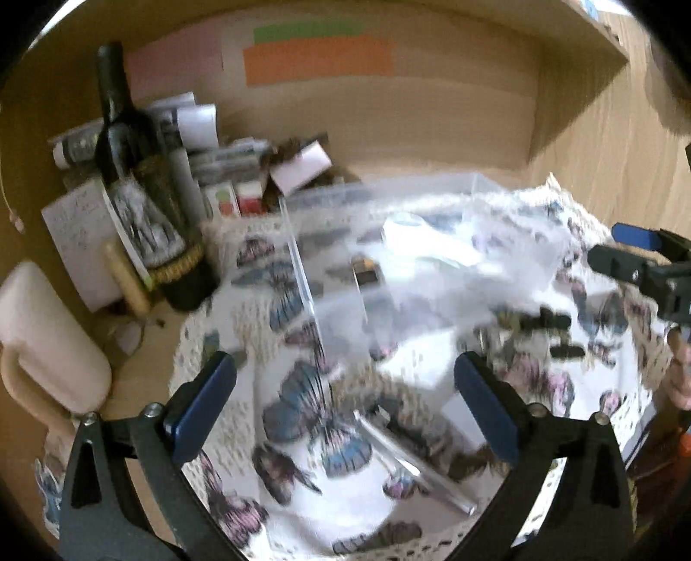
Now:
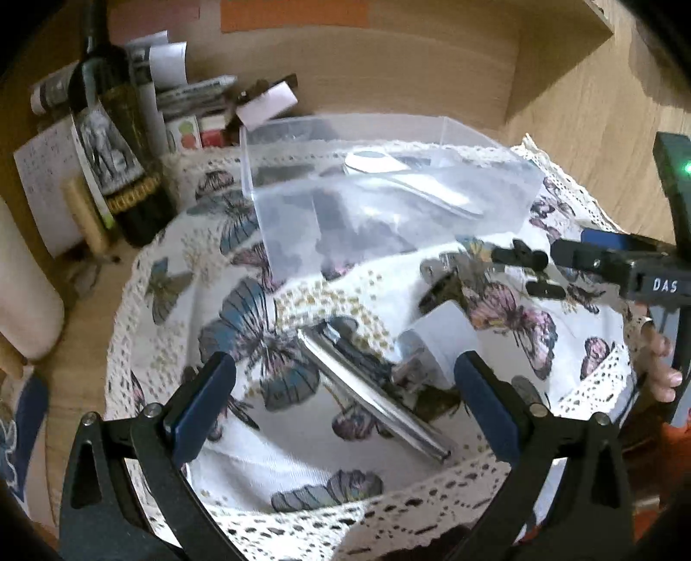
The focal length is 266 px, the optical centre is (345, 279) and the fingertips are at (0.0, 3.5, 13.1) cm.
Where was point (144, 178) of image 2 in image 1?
[186, 251]
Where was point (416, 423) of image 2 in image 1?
[449, 483]
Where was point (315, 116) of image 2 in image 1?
[350, 184]
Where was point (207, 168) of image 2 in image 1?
[246, 234]
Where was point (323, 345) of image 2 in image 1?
[374, 424]
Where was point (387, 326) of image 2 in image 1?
[427, 402]
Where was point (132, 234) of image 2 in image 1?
[175, 299]
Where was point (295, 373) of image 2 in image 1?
[351, 447]
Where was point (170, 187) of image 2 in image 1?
[210, 254]
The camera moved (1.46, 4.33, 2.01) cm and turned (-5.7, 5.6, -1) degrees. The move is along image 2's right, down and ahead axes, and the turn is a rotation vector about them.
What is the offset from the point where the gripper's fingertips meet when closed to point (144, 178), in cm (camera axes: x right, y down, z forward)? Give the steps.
Same point in image 1: (186, 251)
Lens distortion: too large to triangulate
Depth by eye ≈ 17.9 cm
Right of the camera ≈ -18.6 cm
Down from the camera ≈ -9.3 cm
From the fingertips = (right, down, depth) - fingertips = (-18.6, -9.3, 17.9) - (0.0, 3.5, 13.1) = (-18.6, -12.8, 4.8) cm
Between the fingers? no
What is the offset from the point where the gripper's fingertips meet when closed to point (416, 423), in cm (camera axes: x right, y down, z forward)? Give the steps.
Same point in image 1: (449, 483)
Lens distortion: too large to triangulate
Depth by eye ≈ 11.3 cm
Right of the camera ≈ 3.5 cm
Down from the camera ≈ 7.1 cm
From the fingertips = (right, down, depth) - fingertips = (3.5, 7.1, 11.3) - (0.0, 3.5, 13.1) = (3.5, 3.6, -1.8) cm
Between the fingers? no
